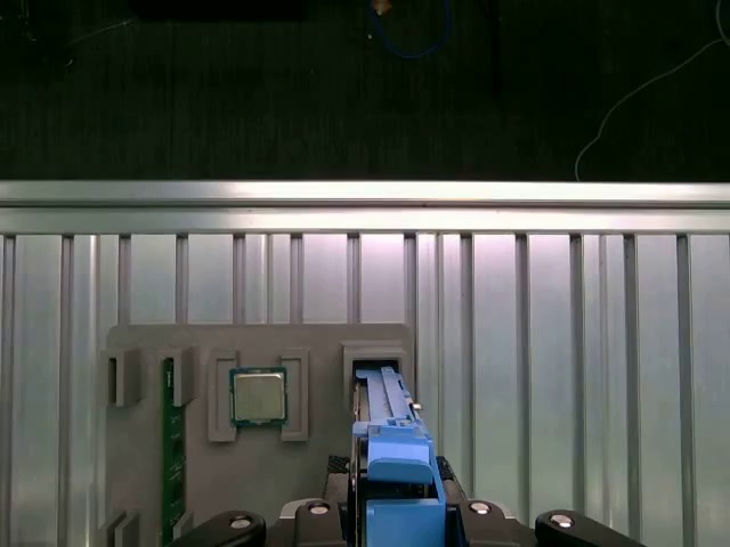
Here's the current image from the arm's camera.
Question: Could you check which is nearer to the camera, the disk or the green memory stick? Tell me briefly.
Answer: the disk

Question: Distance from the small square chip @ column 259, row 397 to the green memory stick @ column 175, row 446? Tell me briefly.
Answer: Somewhere around 62 mm.

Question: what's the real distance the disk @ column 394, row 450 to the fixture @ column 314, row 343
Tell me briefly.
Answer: Roughly 178 mm.

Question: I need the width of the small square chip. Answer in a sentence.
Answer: It's about 36 mm across.

